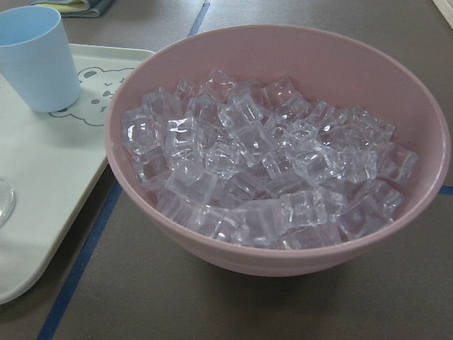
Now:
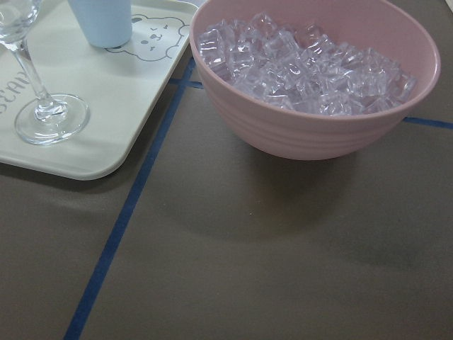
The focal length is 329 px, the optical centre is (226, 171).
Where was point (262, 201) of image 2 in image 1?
[219, 327]
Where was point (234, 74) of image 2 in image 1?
[172, 161]
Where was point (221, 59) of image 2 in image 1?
[155, 143]
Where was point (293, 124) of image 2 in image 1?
[234, 256]
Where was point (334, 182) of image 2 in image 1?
[317, 290]
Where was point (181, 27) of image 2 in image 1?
hidden
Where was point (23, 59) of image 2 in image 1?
out of view
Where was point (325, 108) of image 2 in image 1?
[291, 209]
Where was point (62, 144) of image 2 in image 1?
out of view
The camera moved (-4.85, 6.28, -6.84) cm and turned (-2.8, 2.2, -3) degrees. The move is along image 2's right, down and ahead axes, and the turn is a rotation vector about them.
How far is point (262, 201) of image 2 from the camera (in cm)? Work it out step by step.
Match in image 1: (219, 327)
Lens distortion: small
Without the rotation = (219, 327) rotated by (2.8, -2.2, 3) degrees = (199, 307)
Shift in y = 307 − 201 = 106 px
Pixels from centre = 307 − 171 = 136 px
Depth = (focal length × move down − pixels from centre × move ahead) ÷ shift = (329 × 6.28 − 136 × (-6.84)) ÷ 106 = (2066.12 − (-930.24)) ÷ 106 = 2996.36 ÷ 106 = 28.3 cm
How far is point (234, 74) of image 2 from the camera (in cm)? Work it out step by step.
Match in image 1: (172, 161)
Lens distortion: small
Without the rotation = (172, 161) rotated by (2.8, -2.2, 3) degrees = (160, 142)
Shift in x = 160 − 234 = -74 px
Pixels from centre = 160 − 226 = -66 px
Depth = (focal length × move right − pixels from centre × move ahead) ÷ shift = (329 × (-4.85) − (-66) × (-6.84)) ÷ (-74) = (-1595.65 − 451.44) ÷ (-74) = -2047.09 ÷ (-74) = 27.7 cm
